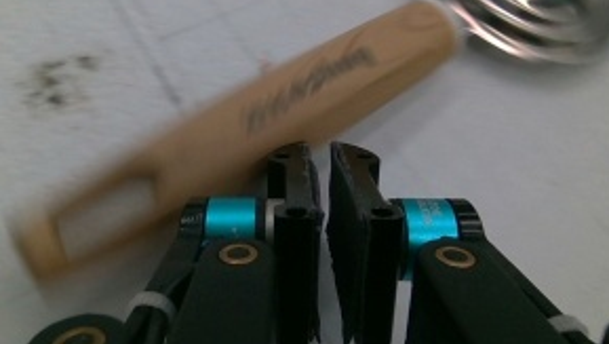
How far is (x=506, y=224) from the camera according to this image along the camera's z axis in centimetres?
13.5

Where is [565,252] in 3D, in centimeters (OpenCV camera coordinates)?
(7.3, 2.2, 13.3)

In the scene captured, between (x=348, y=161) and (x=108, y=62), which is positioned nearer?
(x=348, y=161)

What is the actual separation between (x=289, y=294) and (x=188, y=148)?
3.5cm

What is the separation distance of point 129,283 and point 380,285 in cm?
4.9

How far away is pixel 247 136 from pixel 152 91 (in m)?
0.045

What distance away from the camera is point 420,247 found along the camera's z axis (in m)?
0.073

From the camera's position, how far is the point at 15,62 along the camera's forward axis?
4.72 inches

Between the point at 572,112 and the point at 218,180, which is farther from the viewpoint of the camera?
the point at 572,112

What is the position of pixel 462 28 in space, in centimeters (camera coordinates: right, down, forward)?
(5.3, -4.8, 15.6)

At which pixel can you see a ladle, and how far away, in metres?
[293,106], 0.099 metres

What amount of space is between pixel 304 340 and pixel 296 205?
24mm

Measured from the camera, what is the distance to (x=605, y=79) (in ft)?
0.535

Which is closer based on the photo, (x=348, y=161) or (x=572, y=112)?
(x=348, y=161)

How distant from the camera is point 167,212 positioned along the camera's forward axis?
3.59 inches

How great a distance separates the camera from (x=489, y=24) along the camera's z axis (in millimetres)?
159

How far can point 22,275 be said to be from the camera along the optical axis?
10.1 centimetres

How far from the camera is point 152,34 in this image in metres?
0.132
